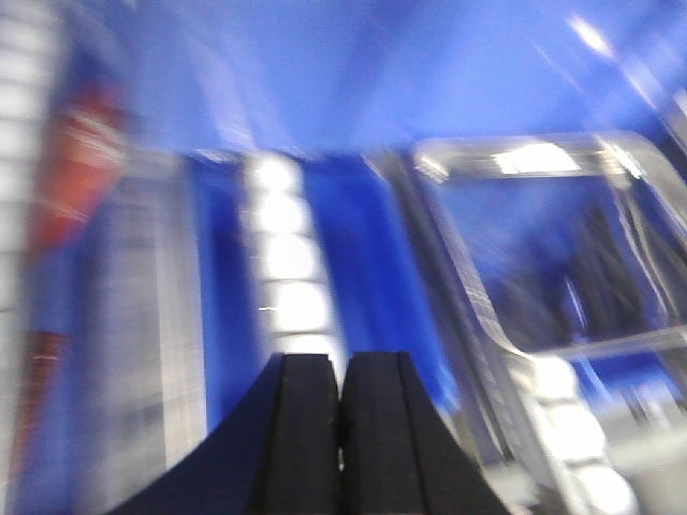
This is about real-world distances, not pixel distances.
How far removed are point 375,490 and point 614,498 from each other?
29.6 cm

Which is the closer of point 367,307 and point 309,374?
point 309,374

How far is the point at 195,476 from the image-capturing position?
2.94 inches

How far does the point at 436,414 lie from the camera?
94 millimetres

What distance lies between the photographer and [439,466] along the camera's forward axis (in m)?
0.079

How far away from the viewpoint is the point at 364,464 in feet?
0.265

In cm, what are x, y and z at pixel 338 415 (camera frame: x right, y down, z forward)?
(0.1, 3.3, 9.6)

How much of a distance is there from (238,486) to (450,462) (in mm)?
31

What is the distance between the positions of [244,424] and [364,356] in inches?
1.18

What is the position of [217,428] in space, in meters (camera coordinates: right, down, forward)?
(-0.019, 0.032, 0.089)

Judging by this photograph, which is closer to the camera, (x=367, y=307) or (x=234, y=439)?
(x=234, y=439)

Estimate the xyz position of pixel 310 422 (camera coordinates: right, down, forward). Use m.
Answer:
(-0.003, 0.032, 0.091)

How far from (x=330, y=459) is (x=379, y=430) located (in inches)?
0.40

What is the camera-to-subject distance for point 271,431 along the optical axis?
0.284 ft

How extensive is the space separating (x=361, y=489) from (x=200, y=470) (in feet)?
0.076

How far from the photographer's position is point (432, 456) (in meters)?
0.082

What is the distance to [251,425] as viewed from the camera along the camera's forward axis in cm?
8.8

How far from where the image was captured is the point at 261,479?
0.075 metres

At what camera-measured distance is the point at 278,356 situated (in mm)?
111
